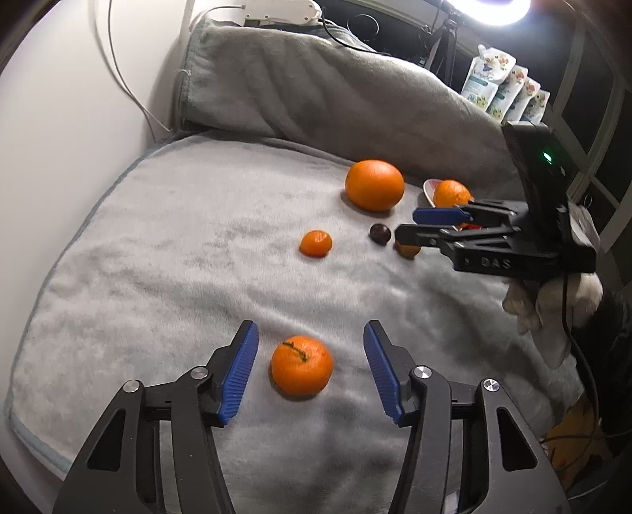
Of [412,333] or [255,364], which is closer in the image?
[255,364]

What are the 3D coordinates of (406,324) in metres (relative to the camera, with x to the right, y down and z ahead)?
(0.080, 0.052, 0.190)

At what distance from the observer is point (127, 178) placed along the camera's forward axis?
0.736 feet

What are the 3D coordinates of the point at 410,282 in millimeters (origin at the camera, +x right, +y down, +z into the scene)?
(98, 20, 227)

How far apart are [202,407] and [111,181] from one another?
297 millimetres

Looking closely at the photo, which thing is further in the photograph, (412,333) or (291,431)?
(412,333)

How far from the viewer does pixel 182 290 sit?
0.158 metres

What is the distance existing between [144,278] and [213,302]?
0.202 ft

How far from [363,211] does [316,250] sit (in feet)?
0.353

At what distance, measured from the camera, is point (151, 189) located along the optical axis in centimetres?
22.2

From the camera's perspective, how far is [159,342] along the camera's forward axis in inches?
5.09

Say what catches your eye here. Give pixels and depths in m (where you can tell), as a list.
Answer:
- ring light (502, 10)
- grey pillow (324, 91): 0.284 m
- stem (303, 356): 0.126 m
- small mandarin (315, 243): 0.213 m
- dark plum (380, 233): 0.248 m
- grey blanket (157, 245): 0.178 m

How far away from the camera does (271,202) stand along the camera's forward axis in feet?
0.837

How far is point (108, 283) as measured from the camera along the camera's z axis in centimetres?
14.0

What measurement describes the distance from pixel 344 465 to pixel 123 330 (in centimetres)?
16.6

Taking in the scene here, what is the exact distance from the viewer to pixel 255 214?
0.770ft

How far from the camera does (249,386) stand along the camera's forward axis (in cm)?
13.0

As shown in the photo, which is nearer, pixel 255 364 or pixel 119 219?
pixel 255 364
